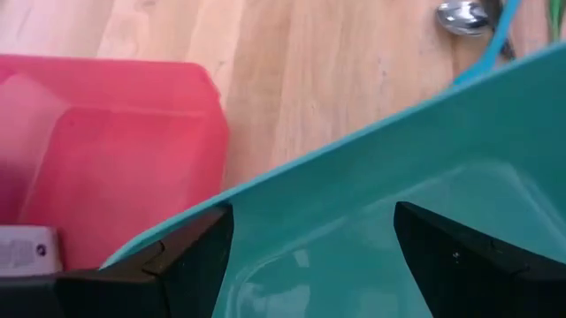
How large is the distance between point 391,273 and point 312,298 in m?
0.054

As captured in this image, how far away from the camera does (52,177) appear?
0.246 metres

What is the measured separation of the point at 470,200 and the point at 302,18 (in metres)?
0.207

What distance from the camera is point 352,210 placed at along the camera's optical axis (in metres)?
0.193

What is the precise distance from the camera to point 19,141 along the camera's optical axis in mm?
240

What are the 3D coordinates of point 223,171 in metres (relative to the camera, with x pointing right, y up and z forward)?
(-0.050, -0.008, 0.231)

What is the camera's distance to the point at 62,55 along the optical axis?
0.929ft

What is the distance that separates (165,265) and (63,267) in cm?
22.7

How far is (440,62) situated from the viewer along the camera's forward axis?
23.7 cm

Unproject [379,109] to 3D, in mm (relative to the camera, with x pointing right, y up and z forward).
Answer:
(76, 43, 231)

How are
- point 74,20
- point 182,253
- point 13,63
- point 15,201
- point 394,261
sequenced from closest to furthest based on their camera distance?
point 182,253
point 394,261
point 13,63
point 15,201
point 74,20

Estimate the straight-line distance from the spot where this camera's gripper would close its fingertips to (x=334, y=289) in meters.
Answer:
0.101

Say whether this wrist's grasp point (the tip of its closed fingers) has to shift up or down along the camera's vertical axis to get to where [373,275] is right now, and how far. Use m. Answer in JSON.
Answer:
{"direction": "down", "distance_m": 0.055}

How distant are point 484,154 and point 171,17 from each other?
29.6 cm

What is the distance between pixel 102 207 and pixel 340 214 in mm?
191

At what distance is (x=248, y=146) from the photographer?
23.5 cm

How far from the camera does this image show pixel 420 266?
0.292ft

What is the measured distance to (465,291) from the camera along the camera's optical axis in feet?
0.230

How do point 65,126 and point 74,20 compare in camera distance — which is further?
point 74,20

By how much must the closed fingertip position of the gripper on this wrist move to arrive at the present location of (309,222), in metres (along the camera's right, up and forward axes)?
(0.006, -0.020, 0.076)

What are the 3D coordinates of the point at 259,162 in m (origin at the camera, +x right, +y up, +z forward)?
(-0.021, -0.001, 0.230)

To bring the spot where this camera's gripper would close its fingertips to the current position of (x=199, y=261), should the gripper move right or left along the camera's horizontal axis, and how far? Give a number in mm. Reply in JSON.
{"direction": "left", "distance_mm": 33}

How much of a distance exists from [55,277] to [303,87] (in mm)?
227

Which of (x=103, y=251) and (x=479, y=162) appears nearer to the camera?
(x=479, y=162)

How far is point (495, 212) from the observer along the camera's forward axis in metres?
0.188

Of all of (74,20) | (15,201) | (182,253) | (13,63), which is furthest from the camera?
(74,20)

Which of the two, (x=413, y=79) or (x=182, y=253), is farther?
(x=413, y=79)
